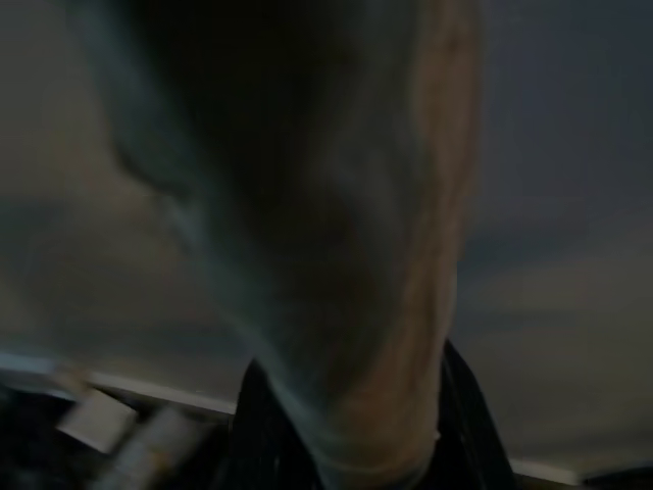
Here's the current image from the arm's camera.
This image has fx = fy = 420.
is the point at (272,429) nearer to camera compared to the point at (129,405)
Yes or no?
Yes.
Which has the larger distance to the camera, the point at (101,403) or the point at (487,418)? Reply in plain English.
Ranking the point at (101,403) and the point at (487,418) by depth, the farther comes out as the point at (101,403).
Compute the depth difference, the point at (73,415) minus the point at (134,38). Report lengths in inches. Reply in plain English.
Taking the point at (134,38) as the reference, the point at (73,415) is farther away by 17.2 inches.
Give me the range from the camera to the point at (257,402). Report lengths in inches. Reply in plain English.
The point at (257,402) is at a depth of 2.6 inches.
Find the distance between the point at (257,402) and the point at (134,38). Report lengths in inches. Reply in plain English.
Going straight from the point at (257,402) to the point at (134,38) covers 3.1 inches.
